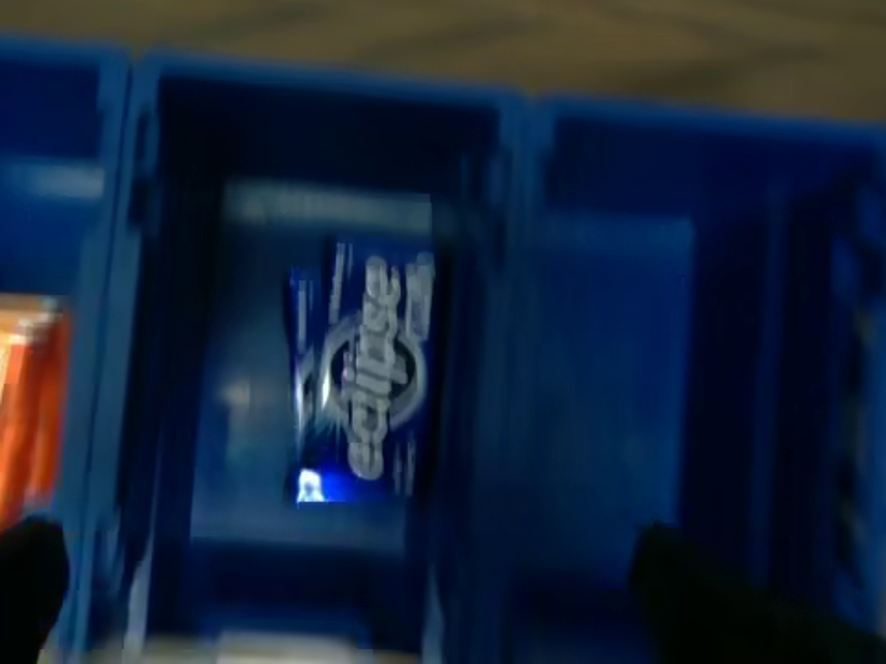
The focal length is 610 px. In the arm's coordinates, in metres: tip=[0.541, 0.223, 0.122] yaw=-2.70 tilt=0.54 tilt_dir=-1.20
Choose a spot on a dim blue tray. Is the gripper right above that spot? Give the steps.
Dim blue tray: at (515, 277)
Spot straight below the gripper: (346, 453)
Offset right in the picture: about 0.039 m
Offset up in the picture: about 0.048 m
Picture right, in the arm's axes = (cos(yaw), sin(yaw)) = (cos(-2.70), sin(-2.70)) = (-0.904, -0.427)
Picture up, in the arm's axes = (-sin(yaw), cos(yaw)) = (0.427, -0.904)
Move = offset right * picture right + offset up * picture up = 0.039 * (-0.904, -0.427) + 0.048 * (0.427, -0.904) = (-0.015, -0.060) m
Goal = tip + move = (0.541, 0.223) + (-0.015, -0.060) = (0.526, 0.163) m
Length of the move = sqrt((-0.015)^2 + (-0.060)^2) = 0.062 m
Lined up (within 0.02 m)? 0.062 >= 0.02, so no
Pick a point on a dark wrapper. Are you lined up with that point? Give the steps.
Dark wrapper: at (362, 371)
Spot straight below the gripper: (346, 453)
Offset right in the picture: about 0.004 m
Offset up in the picture: about 0.024 m
Picture right, in the arm's axes = (cos(yaw), sin(yaw)) = (cos(-2.70), sin(-2.70)) = (-0.904, -0.427)
Picture up, in the arm's axes = (-sin(yaw), cos(yaw)) = (0.427, -0.904)
Move = offset right * picture right + offset up * picture up = 0.004 * (-0.904, -0.427) + 0.024 * (0.427, -0.904) = (0.007, -0.023) m
Goal = tip + move = (0.541, 0.223) + (0.007, -0.023) = (0.548, 0.200) m
Length of the move = sqrt(0.007^2 + (-0.023)^2) = 0.024 m
Lined up (within 0.02 m)? 0.024 >= 0.02, so no
